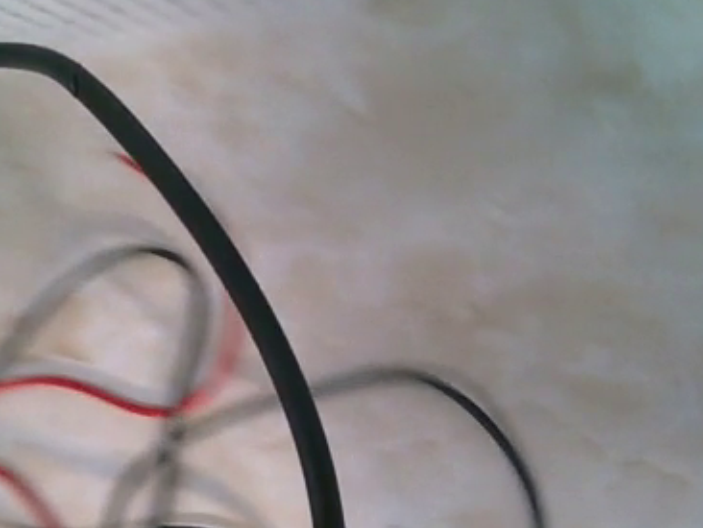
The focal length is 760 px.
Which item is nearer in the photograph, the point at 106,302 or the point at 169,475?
the point at 169,475

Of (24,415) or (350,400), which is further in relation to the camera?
(24,415)

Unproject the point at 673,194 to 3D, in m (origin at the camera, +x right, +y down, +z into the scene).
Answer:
(0.093, -0.019, 0.224)

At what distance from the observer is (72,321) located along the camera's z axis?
11.16 inches

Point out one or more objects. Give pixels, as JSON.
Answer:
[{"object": "black cable", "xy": [283, 377]}]

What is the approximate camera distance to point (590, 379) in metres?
0.22

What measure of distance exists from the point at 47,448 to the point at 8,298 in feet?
0.21

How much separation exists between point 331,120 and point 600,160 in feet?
0.30

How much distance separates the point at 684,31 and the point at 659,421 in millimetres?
117

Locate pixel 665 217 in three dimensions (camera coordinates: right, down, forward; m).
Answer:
(0.090, -0.013, 0.223)

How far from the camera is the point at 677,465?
0.20 meters

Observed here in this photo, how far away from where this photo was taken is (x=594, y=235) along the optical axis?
22.8 cm

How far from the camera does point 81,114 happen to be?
30.9 centimetres

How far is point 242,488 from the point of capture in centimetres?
24.2

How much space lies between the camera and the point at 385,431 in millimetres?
232

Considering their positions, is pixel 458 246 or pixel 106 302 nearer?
pixel 458 246

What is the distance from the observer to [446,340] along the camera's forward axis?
234 millimetres

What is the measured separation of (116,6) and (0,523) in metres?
0.19
